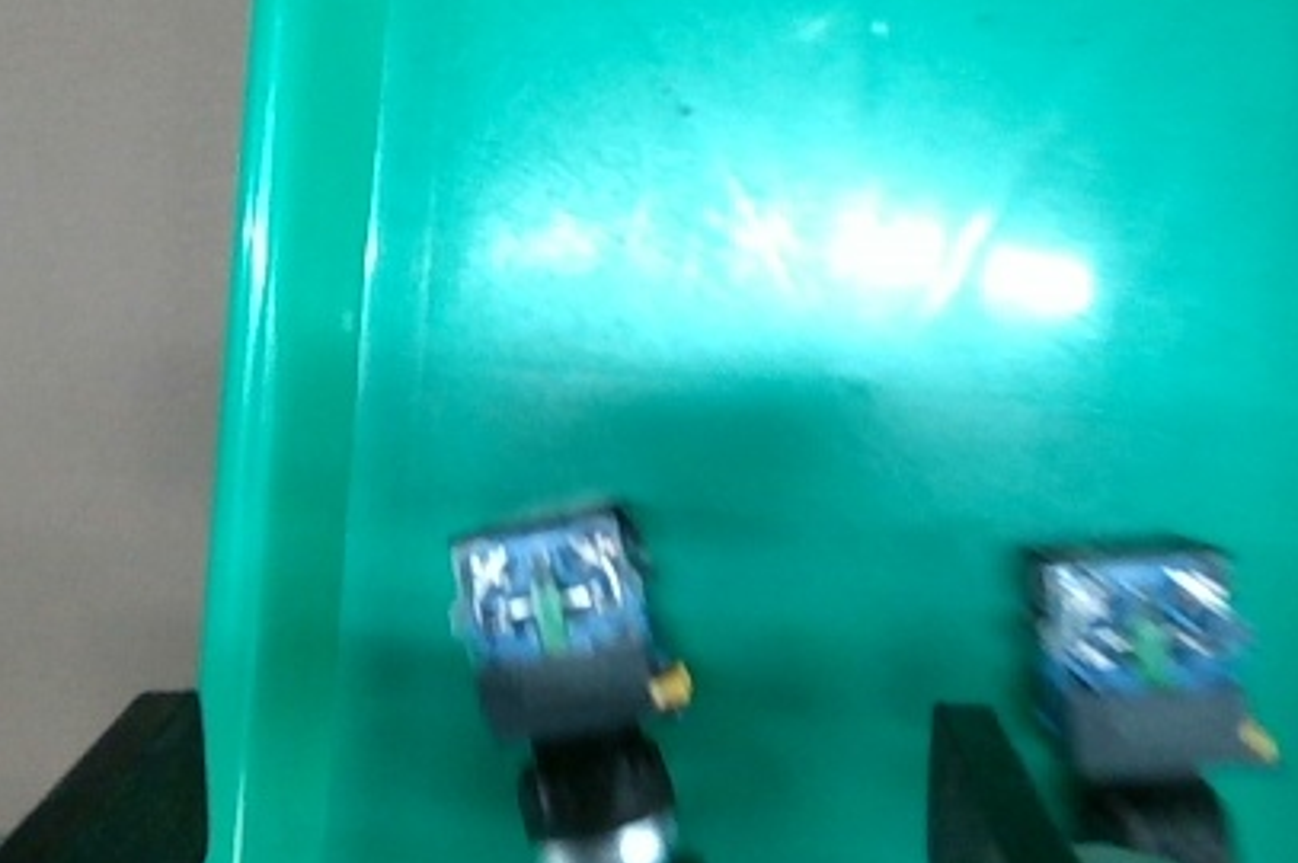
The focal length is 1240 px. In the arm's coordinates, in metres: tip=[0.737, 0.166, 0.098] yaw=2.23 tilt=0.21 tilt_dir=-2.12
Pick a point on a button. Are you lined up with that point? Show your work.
Button: pixel (573, 679)
Spot straight below the gripper: (625, 634)
Offset right in the picture ≈ -0.010 m
Offset up in the picture ≈ -0.008 m
Picture right, in the arm's axes = (cos(yaw), sin(yaw)) = (cos(2.23), sin(2.23)) = (-0.612, 0.790)
Picture up, in the arm's axes = (-sin(yaw), cos(yaw)) = (-0.790, -0.612)
Move = offset right × picture right + offset up × picture up = -0.010 × (-0.612, 0.790) + (-0.008) × (-0.790, -0.612) = (0.012, -0.003) m
New position = tip + move = (0.737, 0.166) + (0.012, -0.003) = (0.749, 0.163) m
Length of the move = √(0.012² + (-0.003)²) = 0.012 m
Lined up (within 0.02 m)? 0.012 < 0.02, so yes
